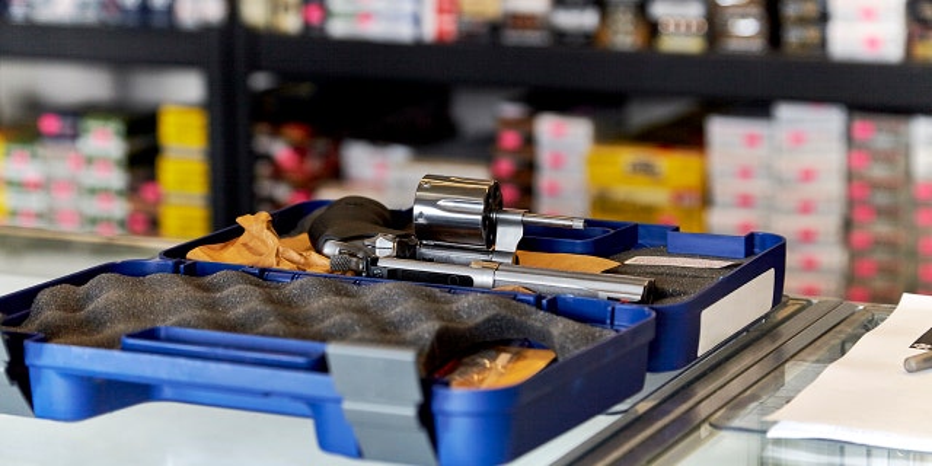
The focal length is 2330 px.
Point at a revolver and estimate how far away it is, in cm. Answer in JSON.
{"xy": [453, 242], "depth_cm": 131.4}
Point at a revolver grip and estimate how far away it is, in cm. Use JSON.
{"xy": [350, 222], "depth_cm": 137.8}
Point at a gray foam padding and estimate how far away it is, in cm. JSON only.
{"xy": [300, 315], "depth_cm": 118.7}
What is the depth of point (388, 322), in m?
1.163
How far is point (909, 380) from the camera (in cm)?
125.2
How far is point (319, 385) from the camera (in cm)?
106.9
